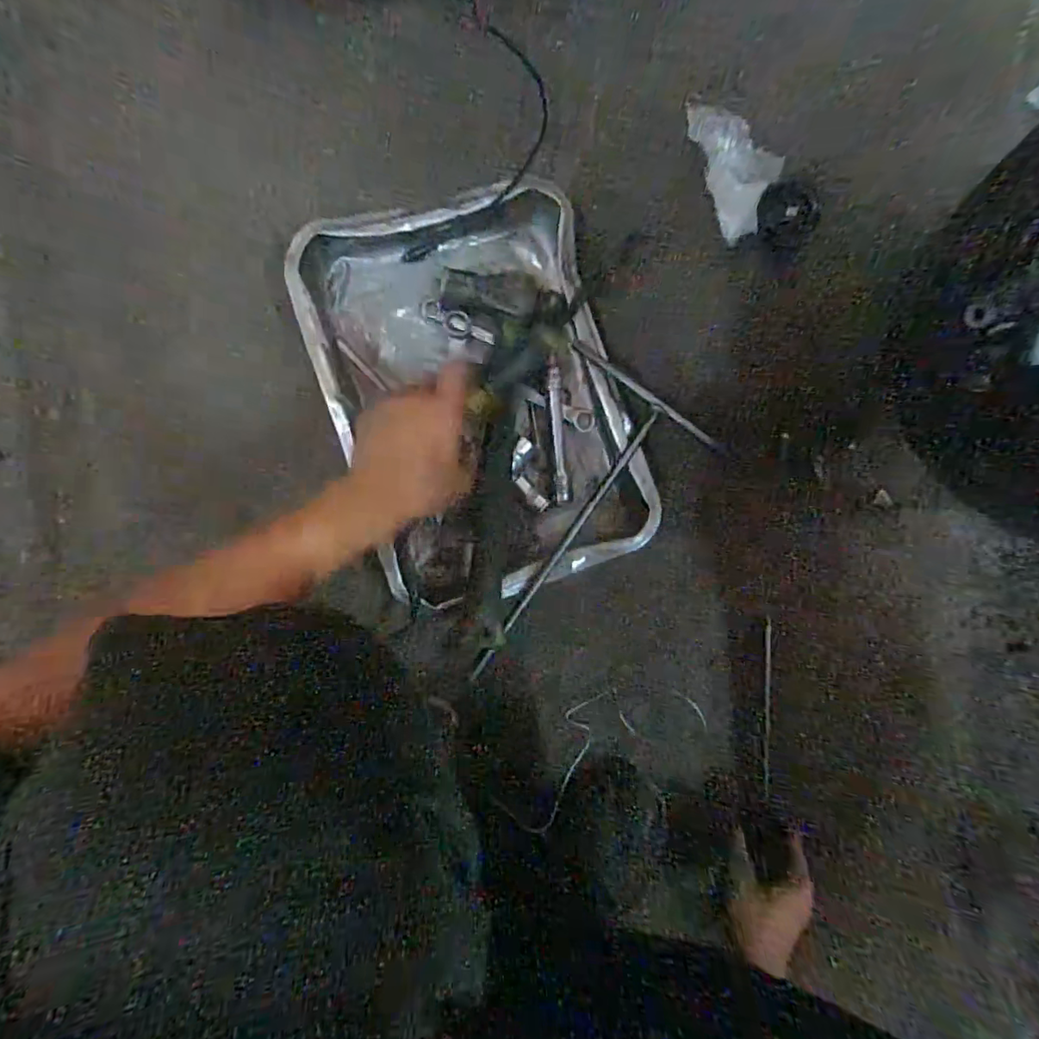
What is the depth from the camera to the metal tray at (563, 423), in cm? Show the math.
Edge pixels: (392, 210), (509, 600)
Actual size parallel to the image plane: about 37.3 cm
Size in pixels = sqrt((509 - 392)^2 + (600 - 210)^2) = 407 px
Focal length: about 540 px
Distance = focal length * actual size / size in pixels = 540 * 37.3 / 407 = 49.5 cm
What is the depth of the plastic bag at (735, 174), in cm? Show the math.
Edge pixels: (687, 101), (736, 243)
Actual size parallel to the image plane: about 14.8 cm
Size in pixels = sqrt((736 - 687)^2 + (243 - 101)^2) = 150 px
Distance = focal length * actual size / size in pixels = 540 * 14.8 / 150 = 53.3 cm
